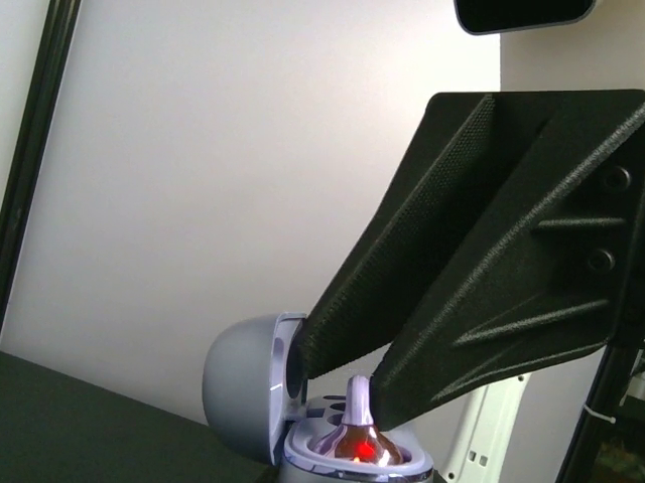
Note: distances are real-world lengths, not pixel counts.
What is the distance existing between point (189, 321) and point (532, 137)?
2.303ft

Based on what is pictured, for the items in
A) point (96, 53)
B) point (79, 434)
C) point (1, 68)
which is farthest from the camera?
point (96, 53)

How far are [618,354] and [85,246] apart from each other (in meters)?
0.866

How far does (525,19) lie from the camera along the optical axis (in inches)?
4.77

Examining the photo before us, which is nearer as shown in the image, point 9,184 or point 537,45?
point 537,45

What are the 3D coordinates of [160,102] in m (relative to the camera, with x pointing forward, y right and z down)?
(0.727, -0.261, -0.226)

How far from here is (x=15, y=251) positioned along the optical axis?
774 millimetres

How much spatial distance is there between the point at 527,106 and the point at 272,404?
3.61 inches

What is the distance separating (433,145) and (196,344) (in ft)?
2.270

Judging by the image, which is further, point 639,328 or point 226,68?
point 226,68

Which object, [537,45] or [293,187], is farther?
[293,187]

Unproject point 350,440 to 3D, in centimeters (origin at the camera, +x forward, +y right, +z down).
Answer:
(7.2, 0.5, 3.3)

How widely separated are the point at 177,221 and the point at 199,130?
15.2 cm

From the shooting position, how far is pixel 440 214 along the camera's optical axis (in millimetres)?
109

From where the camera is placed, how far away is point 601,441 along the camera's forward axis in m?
0.635

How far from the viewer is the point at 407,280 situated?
10.7cm

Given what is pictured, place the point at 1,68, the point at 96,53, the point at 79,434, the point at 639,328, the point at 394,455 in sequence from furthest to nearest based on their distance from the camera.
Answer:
the point at 96,53
the point at 1,68
the point at 79,434
the point at 639,328
the point at 394,455

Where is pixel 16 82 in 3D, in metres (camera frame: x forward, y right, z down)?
(0.715, -0.479, -0.251)

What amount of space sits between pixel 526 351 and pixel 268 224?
2.040ft

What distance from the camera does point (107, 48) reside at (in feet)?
2.419

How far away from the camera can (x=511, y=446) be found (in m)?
0.674

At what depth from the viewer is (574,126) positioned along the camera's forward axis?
9.4 centimetres

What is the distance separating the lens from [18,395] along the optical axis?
66.0 cm
